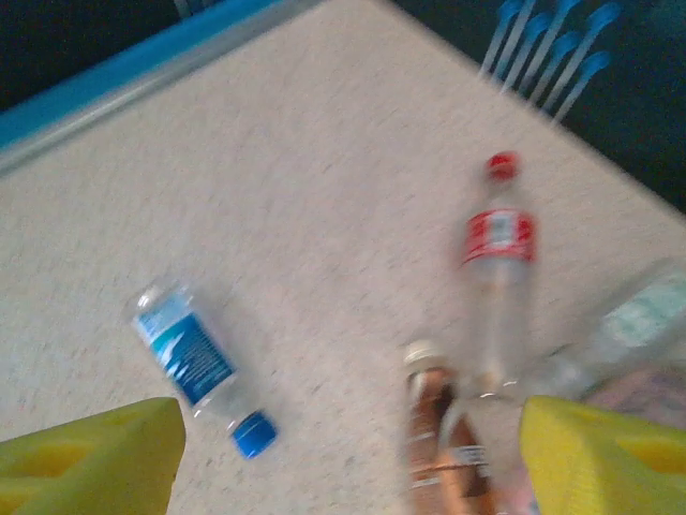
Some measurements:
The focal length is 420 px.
[request] Does the left side of the frame lie nearer to the brown bottle at x=448, y=467 than the right side does?
[reply] no
[request] Pushing the brown bottle at x=448, y=467 from its right side in the image, would it travel toward the middle or the edge of the photo?
[reply] the middle
